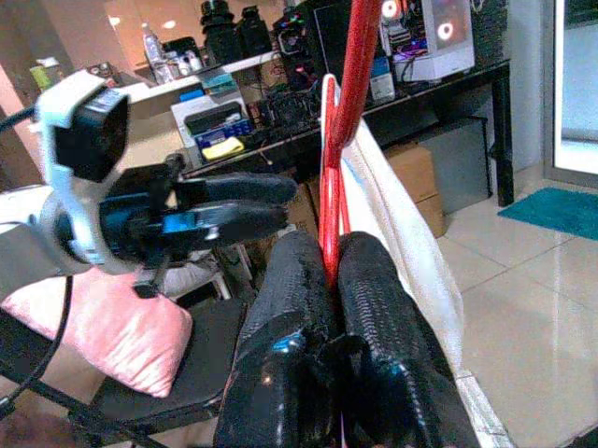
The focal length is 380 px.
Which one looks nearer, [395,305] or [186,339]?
[395,305]

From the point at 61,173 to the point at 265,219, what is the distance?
0.362ft

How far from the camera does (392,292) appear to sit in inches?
2.58

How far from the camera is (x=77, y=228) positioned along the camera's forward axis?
0.723ft

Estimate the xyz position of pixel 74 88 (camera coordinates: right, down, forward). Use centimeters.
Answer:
(-11.3, -6.9, 19.2)

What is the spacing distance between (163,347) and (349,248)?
898mm

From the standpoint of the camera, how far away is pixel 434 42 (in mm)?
1282

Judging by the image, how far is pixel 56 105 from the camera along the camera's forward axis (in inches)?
7.11

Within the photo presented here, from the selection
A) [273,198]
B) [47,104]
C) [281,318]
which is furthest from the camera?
[273,198]

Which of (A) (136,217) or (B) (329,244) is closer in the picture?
(B) (329,244)

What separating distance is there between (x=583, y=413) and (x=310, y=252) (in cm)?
110.5

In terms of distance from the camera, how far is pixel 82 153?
7.66 inches

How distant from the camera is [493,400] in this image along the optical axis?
915 millimetres

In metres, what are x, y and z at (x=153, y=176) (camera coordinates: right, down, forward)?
(-0.090, -0.029, 0.235)

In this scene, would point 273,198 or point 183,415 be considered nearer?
point 273,198

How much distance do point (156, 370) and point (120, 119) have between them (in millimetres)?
776

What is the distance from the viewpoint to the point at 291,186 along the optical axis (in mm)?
250

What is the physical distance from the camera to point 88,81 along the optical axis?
0.649ft

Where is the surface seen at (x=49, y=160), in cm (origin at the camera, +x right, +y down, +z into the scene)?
(-12.7, -3.2, 19.4)

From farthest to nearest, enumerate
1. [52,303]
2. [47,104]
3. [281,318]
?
[52,303] > [47,104] > [281,318]

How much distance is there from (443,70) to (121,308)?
1.25m

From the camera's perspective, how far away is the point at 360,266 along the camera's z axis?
2.87 inches
